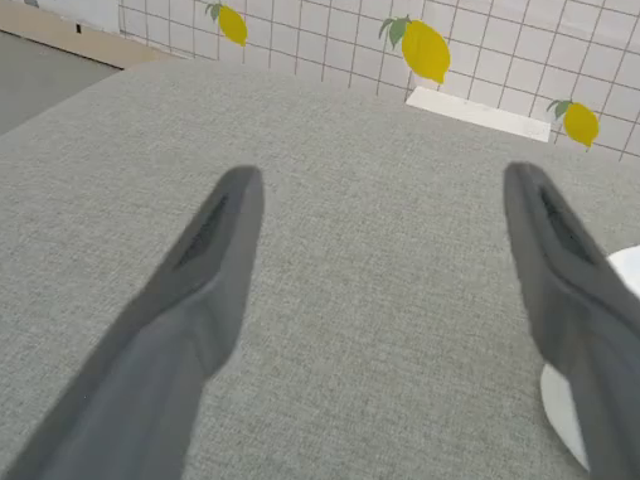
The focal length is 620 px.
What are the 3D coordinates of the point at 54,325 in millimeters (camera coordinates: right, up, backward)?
(-109, -34, -269)

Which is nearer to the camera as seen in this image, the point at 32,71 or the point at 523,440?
the point at 523,440

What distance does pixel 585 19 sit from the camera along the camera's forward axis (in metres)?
0.799

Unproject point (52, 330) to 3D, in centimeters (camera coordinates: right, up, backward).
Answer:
(-10.9, -3.6, -26.7)

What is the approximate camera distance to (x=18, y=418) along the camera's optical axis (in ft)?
0.777

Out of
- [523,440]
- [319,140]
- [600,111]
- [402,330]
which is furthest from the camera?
[600,111]

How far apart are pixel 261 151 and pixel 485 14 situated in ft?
1.989

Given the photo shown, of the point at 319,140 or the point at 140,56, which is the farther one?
the point at 140,56

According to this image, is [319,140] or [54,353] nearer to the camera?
[54,353]

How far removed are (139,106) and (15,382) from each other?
0.224 m

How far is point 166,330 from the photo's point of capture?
83 millimetres

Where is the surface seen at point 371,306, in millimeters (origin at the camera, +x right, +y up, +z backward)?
(23, -29, -286)

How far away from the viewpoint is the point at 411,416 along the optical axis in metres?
0.245

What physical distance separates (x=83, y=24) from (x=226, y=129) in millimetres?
896

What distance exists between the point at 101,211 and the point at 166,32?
0.848 metres

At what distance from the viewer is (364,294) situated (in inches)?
11.52

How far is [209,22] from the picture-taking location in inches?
40.72

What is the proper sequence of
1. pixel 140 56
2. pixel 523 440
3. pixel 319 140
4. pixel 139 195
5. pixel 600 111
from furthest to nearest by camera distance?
pixel 140 56 → pixel 600 111 → pixel 319 140 → pixel 139 195 → pixel 523 440

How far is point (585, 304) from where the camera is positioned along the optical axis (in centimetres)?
8.4

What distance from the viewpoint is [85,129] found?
39.4cm

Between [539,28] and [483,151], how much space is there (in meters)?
0.528

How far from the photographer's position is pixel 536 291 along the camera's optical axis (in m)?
0.094

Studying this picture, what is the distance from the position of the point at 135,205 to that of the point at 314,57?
73.0 cm
